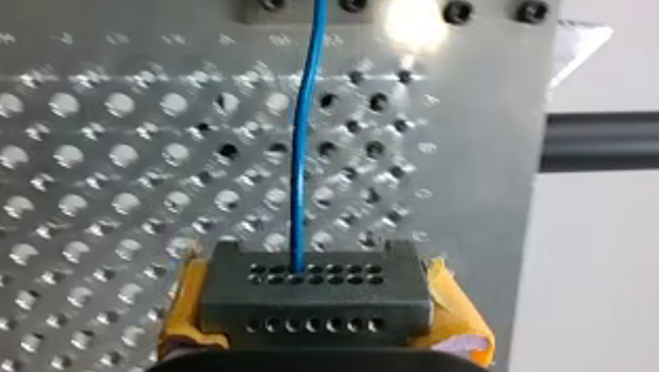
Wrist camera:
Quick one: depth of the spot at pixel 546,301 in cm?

Approx. 33.6 cm

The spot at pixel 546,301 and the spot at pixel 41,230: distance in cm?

Approx. 24.8 cm

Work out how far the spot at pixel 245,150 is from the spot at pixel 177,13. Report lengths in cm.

Approx. 5.7 cm

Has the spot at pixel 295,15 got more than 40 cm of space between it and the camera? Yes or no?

No

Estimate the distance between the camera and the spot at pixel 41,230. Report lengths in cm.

Approx. 24.7 cm

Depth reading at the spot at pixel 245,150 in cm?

Approx. 25.2 cm

